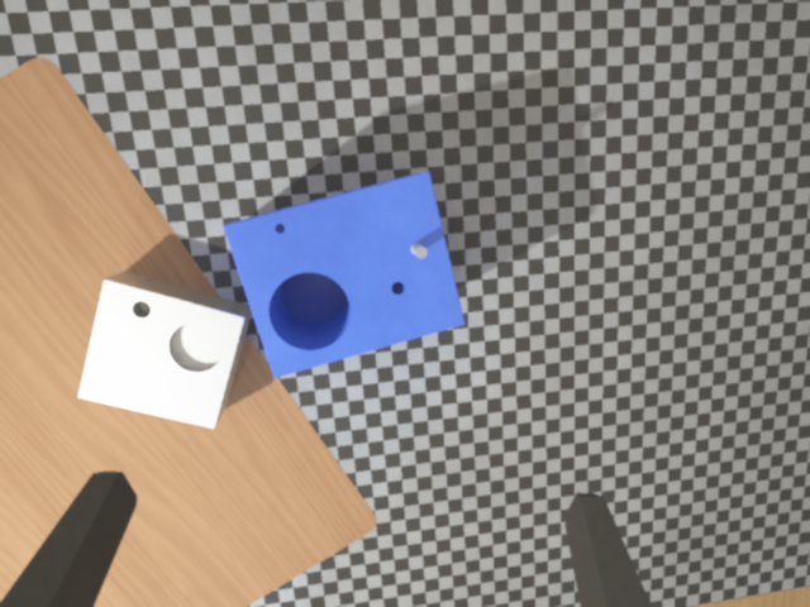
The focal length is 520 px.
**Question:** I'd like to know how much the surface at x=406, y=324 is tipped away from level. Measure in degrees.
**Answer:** 0

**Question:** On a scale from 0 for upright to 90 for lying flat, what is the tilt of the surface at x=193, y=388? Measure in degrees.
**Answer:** 90

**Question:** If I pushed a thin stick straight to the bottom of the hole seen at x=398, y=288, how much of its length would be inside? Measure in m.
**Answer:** 0.01

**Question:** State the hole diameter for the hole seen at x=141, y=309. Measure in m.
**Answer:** 0.01

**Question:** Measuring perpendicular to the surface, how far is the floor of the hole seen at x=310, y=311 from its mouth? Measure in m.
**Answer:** 0.05

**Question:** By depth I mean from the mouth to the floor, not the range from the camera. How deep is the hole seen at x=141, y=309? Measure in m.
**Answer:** 0.01

